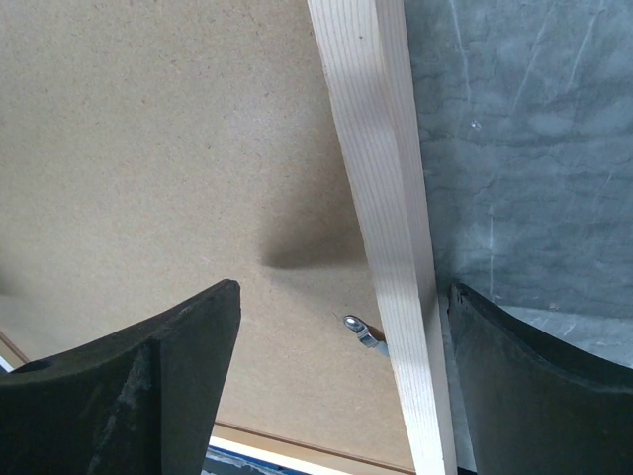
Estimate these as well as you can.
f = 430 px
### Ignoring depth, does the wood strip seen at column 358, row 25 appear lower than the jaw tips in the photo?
No.

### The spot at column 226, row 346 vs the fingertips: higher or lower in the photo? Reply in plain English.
The spot at column 226, row 346 is lower in the photo.

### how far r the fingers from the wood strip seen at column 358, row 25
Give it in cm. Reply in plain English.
About 8.5 centimeters.

